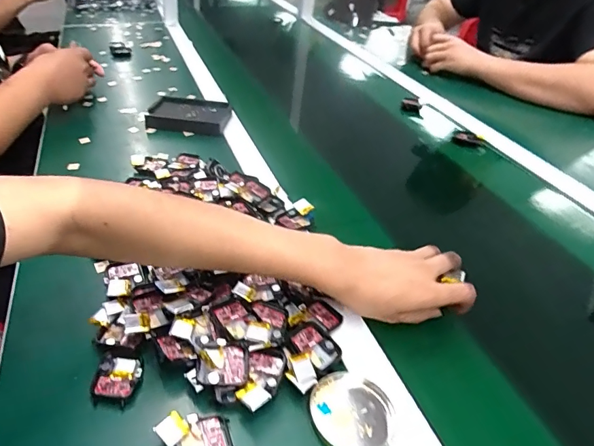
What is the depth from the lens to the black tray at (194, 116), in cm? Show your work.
Opposite edges: (147, 111), (229, 120)
Actual span across the view ≈ 14.8 cm
Span in the image = sqrt((229 - 147)^2 + (120 - 111)^2) = 82 px
Focal length ≈ 430 px
Distance = focal length * actual span / span in the image = 430 * 14.8 / 82 = 77.6 cm
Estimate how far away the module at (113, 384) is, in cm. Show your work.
Opposite edges: (92, 381), (141, 381)
Actual span across the view ≈ 4.1 cm
Span in the image = 141 - 92 = 49 px
Distance = focal length * actual span / span in the image = 430 * 4.1 / 49 = 36.0 cm
